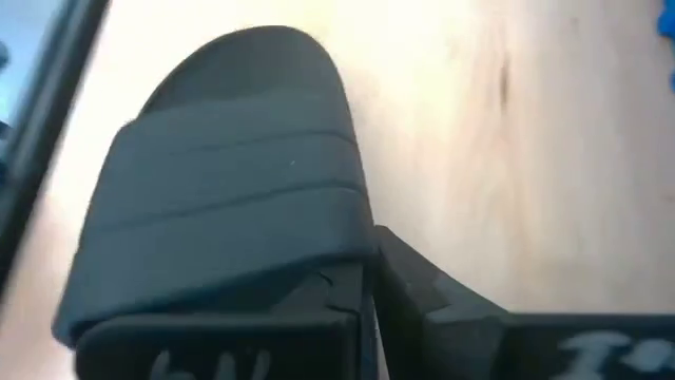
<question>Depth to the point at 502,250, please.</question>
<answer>133 mm</answer>
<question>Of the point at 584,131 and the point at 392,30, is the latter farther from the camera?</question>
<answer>Yes</answer>
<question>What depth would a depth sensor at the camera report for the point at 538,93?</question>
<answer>151 mm</answer>
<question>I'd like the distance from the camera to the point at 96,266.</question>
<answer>90 mm</answer>
